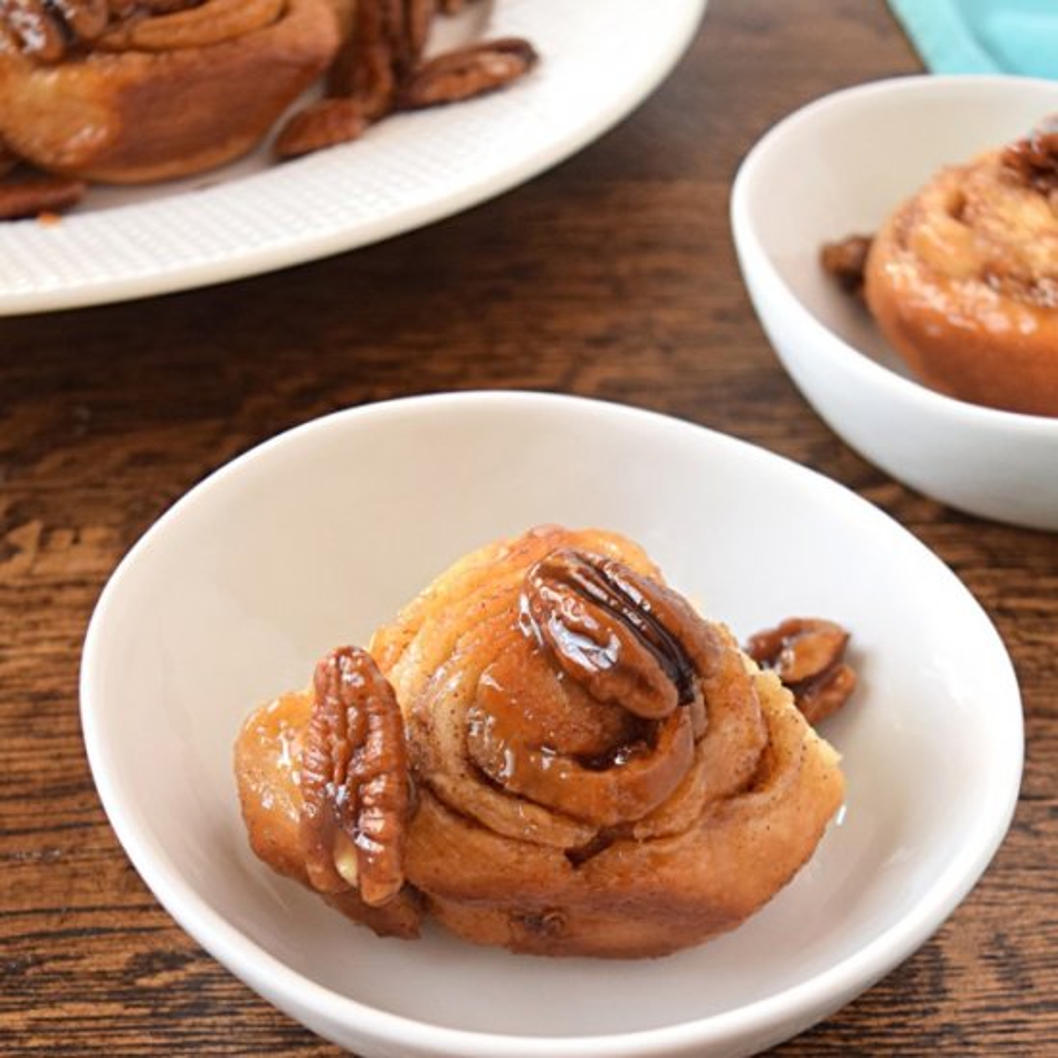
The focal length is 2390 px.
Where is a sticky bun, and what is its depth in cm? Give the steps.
Pixel: (547, 758)
Endpoints: (235, 770), (830, 747)
Span in pixels = sqrt((830 - 235)**2 + (770 - 747)**2) = 595 px
Actual span ~ 7.6 cm
Depth = focal length * actual span / span in pixels = 2390 * 7.6 / 595 = 30.5 cm
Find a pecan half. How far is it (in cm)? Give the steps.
Pixel: (354, 780)
Endpoints: (351, 647), (366, 903)
Span in pixels = sqrt((366 - 351)**2 + (903 - 647)**2) = 256 px
Actual span ~ 3.2 cm
Depth = focal length * actual span / span in pixels = 2390 * 3.2 / 256 = 29.9 cm
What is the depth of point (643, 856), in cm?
30.0
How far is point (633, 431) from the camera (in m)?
0.373
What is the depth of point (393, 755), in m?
0.302
